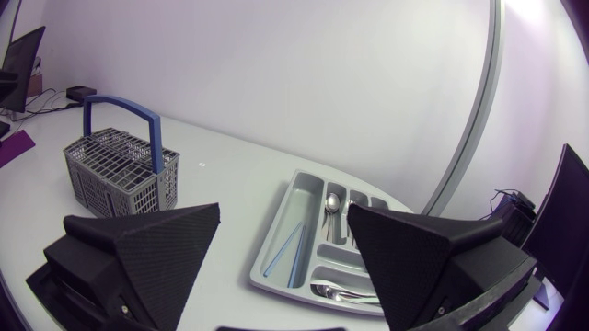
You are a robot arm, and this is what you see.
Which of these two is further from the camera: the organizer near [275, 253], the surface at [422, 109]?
surface at [422, 109]

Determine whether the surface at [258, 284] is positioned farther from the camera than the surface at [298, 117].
no

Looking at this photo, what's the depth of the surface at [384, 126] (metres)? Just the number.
0.750

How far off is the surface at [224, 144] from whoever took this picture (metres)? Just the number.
0.720

